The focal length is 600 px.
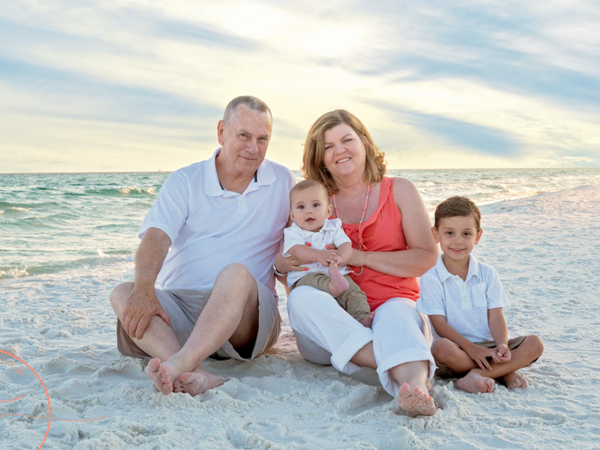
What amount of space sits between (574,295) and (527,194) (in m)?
19.6

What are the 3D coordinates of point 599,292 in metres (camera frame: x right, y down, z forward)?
(2.85, 0.64, 5.71)

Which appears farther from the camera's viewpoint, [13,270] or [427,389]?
[13,270]

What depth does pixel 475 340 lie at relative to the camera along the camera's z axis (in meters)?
3.56

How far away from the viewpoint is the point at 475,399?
125 inches

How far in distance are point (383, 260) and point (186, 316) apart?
50.7 inches

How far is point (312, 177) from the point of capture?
4.09m

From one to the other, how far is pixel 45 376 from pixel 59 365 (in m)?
0.20

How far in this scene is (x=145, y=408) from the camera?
3092mm

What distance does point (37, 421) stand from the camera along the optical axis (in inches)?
116

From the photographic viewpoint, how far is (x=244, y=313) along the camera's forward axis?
361 cm

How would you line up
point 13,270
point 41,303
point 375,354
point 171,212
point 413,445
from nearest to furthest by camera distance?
1. point 413,445
2. point 375,354
3. point 171,212
4. point 41,303
5. point 13,270

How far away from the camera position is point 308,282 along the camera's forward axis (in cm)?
363

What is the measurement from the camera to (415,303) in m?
3.75

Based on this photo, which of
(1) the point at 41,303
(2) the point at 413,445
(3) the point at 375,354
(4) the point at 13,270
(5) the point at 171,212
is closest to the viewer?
(2) the point at 413,445

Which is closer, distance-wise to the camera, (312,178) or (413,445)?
(413,445)

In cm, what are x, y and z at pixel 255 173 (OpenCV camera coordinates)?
(-30, -34, 401)

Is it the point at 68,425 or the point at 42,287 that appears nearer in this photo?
the point at 68,425

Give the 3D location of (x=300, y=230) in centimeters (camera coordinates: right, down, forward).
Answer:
(0, 4, 378)

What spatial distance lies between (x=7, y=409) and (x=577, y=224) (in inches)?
419

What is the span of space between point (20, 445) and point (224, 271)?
1.33 meters

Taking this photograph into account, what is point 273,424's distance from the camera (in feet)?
9.48

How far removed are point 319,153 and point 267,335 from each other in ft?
4.02
